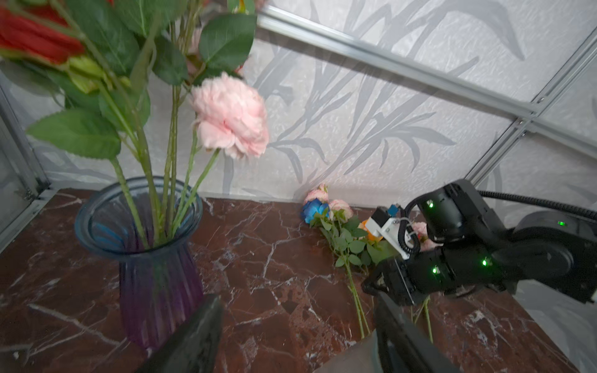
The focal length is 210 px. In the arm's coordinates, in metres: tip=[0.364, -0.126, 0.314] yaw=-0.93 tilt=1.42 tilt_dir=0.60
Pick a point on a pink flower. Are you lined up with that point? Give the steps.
Pink flower: at (229, 105)
Where the gripper would land if lowered vertically: below the image
Offset right in the image ≈ -0.063 m
Offset up in the image ≈ 0.124 m
Image right, in the arm's axes = (cos(yaw), sin(yaw)) = (cos(-0.93), sin(-0.93)) = (0.598, -0.802)
Image up, in the arm's axes = (-sin(yaw), cos(yaw)) = (0.802, 0.598)
Move = offset right * image right + offset up * image up = -0.063 * (0.598, -0.802) + 0.124 * (0.802, 0.598) = (0.062, 0.125) m
New position = tip + move = (0.364, -0.126) + (0.062, 0.125) = (0.426, -0.001) m
Length of the move = sqrt(0.062^2 + 0.125^2) = 0.140 m
Lined up (within 0.02 m)? 0.140 >= 0.02, so no
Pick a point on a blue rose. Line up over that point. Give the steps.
Blue rose: at (313, 206)
Where the gripper would land if lowered vertically: below the image
Offset right in the image ≈ 0.117 m
Offset up in the image ≈ 0.361 m
Image right, in the arm's axes = (cos(yaw), sin(yaw)) = (cos(-0.93), sin(-0.93)) = (0.598, -0.802)
Image up, in the arm's axes = (-sin(yaw), cos(yaw)) = (0.802, 0.598)
Move = offset right * image right + offset up * image up = 0.117 * (0.598, -0.802) + 0.361 * (0.802, 0.598) = (0.359, 0.122) m
New position = tip + move = (0.364, -0.126) + (0.359, 0.122) = (0.723, -0.004) m
Length of the move = sqrt(0.359^2 + 0.122^2) = 0.379 m
Lined up before moving (within 0.02 m)? 0.379 >= 0.02, so no
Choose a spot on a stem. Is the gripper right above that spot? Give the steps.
Stem: at (141, 235)
Where the gripper would land if lowered vertically: below the image
Offset right in the image ≈ -0.144 m
Offset up in the image ≈ 0.118 m
Image right, in the arm's axes = (cos(yaw), sin(yaw)) = (cos(-0.93), sin(-0.93)) = (0.598, -0.802)
Image up, in the arm's axes = (-sin(yaw), cos(yaw)) = (0.802, 0.598)
Move = offset right * image right + offset up * image up = -0.144 * (0.598, -0.802) + 0.118 * (0.802, 0.598) = (0.009, 0.186) m
New position = tip + move = (0.364, -0.126) + (0.009, 0.186) = (0.373, 0.060) m
Length of the move = sqrt(0.009^2 + 0.186^2) = 0.186 m
Lined up (within 0.02 m)? 0.186 >= 0.02, so no
